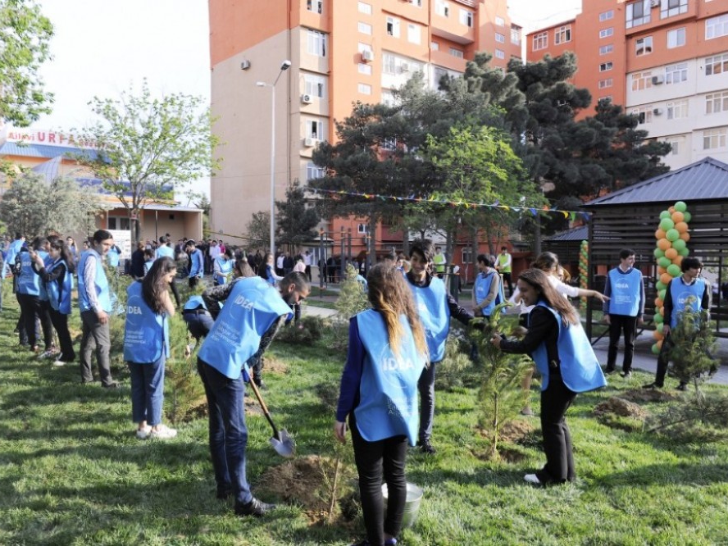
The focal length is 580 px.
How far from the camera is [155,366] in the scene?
17.1 feet

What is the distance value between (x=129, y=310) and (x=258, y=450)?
1728 millimetres

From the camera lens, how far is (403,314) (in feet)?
10.8

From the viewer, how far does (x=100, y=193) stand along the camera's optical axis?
3781 centimetres

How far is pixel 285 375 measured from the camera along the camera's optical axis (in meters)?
8.22

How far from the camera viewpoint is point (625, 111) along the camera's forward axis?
4345cm

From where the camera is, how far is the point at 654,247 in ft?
35.2

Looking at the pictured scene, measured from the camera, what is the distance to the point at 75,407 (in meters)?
6.31

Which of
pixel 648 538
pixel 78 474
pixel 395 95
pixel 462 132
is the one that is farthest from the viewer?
pixel 395 95

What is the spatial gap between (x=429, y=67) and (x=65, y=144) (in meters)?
36.2

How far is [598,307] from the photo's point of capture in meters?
14.8

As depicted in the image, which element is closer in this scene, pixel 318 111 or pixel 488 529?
pixel 488 529

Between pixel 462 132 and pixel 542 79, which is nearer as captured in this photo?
pixel 462 132

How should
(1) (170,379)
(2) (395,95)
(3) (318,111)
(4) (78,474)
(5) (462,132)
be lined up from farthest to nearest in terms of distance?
1. (3) (318,111)
2. (2) (395,95)
3. (5) (462,132)
4. (1) (170,379)
5. (4) (78,474)

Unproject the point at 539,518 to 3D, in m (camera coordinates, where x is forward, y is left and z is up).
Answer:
(4.01, -1.22, -1.70)

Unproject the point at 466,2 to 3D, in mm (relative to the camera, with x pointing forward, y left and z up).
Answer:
(44088, -7851, 20626)

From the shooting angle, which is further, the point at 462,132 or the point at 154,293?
the point at 462,132

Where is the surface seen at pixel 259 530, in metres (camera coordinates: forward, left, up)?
(3.74, 0.68, -1.67)

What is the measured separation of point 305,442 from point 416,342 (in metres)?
2.55

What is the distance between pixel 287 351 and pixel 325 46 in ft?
100

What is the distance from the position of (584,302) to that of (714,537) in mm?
13765

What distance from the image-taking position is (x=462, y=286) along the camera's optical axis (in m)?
30.3

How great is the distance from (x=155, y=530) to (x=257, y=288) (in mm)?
1691
